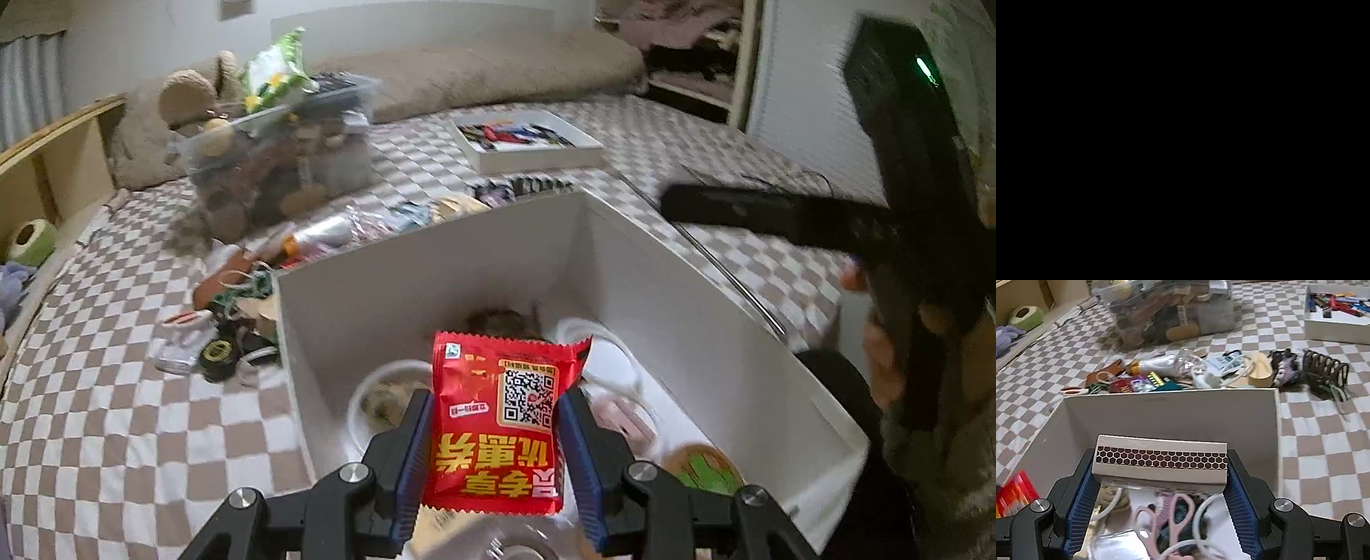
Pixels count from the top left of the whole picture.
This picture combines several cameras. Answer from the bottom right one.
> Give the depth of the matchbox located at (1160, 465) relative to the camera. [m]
0.106 m.
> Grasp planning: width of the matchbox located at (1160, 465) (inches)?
0.8 in.
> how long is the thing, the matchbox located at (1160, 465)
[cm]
5.6 cm.
